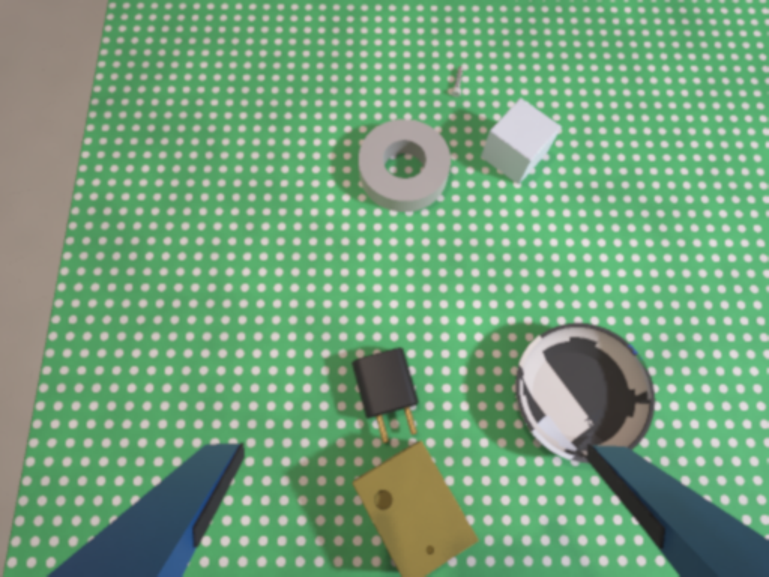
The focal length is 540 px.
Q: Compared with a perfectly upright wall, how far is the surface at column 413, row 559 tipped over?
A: 90 deg.
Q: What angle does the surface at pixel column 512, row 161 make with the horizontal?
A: 90 deg.
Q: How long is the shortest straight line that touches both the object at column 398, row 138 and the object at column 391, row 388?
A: 0.105 meters.
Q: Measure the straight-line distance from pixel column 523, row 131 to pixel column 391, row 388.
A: 0.202 meters.
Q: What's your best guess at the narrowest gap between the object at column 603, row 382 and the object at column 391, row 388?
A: 0.062 meters.
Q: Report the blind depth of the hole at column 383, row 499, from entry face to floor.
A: 0.006 meters.
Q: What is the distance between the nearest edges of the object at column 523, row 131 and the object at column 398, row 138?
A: 0.028 meters.
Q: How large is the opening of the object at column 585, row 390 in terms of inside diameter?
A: 0.082 meters.
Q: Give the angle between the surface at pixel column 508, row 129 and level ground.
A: 1 deg.
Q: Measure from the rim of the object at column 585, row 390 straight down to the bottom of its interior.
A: 0.020 meters.
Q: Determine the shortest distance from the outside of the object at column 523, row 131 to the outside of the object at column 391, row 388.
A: 0.157 meters.
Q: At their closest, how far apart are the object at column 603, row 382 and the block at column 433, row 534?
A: 0.062 meters.
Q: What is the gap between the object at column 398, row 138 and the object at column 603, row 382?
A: 0.124 meters.
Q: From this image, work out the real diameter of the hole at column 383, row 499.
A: 0.011 meters.
